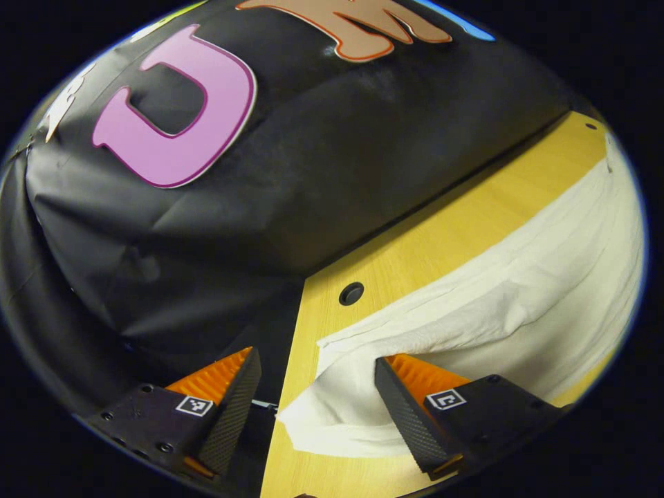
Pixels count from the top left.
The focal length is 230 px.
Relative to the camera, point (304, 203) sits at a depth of 36.3 cm.
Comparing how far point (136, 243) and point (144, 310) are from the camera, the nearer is point (136, 243).
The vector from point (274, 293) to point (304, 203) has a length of 25.0 cm.
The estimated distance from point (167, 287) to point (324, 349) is 36.7 cm.
